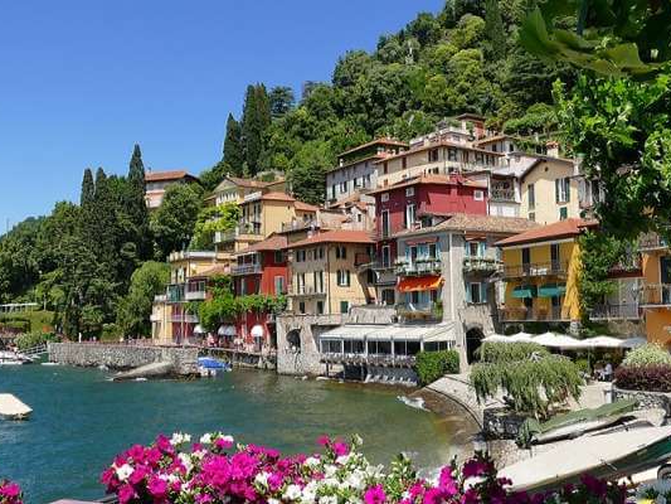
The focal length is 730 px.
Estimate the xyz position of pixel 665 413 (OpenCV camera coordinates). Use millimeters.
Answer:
(9580, 4700, 21489)

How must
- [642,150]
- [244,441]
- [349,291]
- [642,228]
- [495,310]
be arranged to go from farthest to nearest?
1. [349,291]
2. [495,310]
3. [244,441]
4. [642,150]
5. [642,228]

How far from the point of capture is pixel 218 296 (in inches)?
2512

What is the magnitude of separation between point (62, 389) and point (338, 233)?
2160 cm

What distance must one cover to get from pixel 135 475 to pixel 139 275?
73770mm

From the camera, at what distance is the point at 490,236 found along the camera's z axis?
4452 cm

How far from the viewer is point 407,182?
49.0m

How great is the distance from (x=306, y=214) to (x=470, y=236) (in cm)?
3304

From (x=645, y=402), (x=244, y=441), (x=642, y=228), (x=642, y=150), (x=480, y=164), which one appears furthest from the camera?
(x=480, y=164)

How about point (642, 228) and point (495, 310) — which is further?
point (495, 310)

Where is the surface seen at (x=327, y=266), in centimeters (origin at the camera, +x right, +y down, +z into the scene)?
(-55, 104, 5253)

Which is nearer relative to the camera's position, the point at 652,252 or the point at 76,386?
the point at 652,252

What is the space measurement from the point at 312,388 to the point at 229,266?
2578cm

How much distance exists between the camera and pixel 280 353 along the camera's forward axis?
2062 inches

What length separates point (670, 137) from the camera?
10533 mm

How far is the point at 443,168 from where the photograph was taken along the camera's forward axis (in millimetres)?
63179

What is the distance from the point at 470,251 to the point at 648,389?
2022 cm

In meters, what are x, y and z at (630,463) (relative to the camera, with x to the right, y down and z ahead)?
(5.55, 3.98, 13.93)

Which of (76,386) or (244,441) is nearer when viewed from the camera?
(244,441)

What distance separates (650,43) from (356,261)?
51.2 meters

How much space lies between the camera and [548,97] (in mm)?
77668

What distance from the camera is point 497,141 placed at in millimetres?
68660

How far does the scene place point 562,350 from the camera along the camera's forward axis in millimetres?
37024
